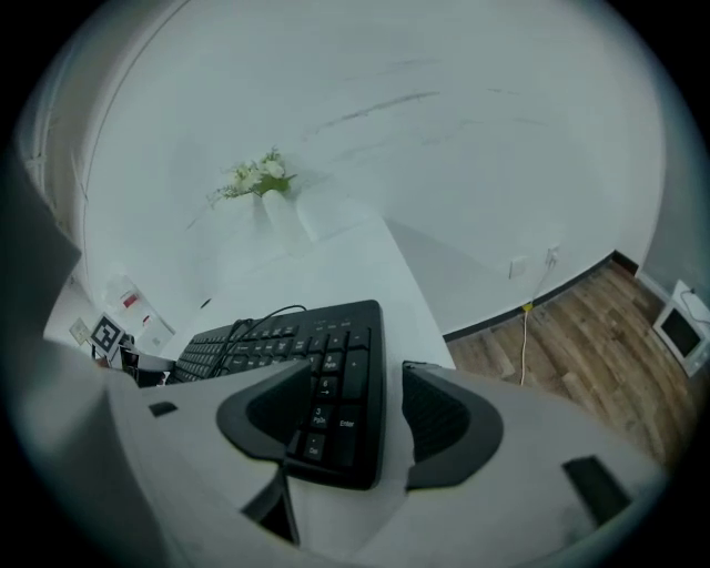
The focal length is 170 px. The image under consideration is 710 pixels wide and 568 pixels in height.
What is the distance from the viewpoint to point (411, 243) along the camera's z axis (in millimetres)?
541

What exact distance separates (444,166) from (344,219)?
1.142 ft

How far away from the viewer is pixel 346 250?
39.0cm

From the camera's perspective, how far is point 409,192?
0.457 meters

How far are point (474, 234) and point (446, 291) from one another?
0.249 metres

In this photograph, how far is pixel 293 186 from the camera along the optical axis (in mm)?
458

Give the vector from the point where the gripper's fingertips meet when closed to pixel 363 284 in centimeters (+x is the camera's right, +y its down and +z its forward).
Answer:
(2.2, -4.8, 15.6)

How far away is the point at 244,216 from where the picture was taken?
0.505 meters

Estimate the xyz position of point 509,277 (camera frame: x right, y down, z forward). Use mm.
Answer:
(702, -15, 592)

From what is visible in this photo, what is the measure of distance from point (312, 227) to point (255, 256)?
0.851 ft

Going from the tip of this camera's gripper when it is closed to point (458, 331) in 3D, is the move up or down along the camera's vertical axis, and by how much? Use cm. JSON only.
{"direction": "down", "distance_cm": 21.1}

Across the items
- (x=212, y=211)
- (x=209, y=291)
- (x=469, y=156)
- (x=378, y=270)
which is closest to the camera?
(x=378, y=270)

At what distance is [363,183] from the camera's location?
45.1 centimetres

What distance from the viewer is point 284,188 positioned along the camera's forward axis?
0.396 metres

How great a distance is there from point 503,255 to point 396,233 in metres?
0.467

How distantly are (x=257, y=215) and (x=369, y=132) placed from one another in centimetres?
43.6

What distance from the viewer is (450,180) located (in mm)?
425

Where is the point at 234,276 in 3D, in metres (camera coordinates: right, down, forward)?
(-0.514, -0.019, 0.635)

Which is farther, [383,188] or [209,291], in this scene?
[209,291]

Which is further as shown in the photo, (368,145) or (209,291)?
(209,291)

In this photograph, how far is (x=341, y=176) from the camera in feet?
1.453

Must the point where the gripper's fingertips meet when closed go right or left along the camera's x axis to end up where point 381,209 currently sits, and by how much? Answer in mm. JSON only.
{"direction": "right", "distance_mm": 91}

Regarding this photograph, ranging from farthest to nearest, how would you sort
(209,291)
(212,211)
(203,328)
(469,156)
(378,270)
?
(209,291) > (212,211) > (203,328) > (469,156) > (378,270)

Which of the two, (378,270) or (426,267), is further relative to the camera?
(426,267)

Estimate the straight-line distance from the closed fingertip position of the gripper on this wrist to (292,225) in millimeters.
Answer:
424

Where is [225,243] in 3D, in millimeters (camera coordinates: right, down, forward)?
(-503, -149, 557)

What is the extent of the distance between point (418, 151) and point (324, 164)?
0.903 ft
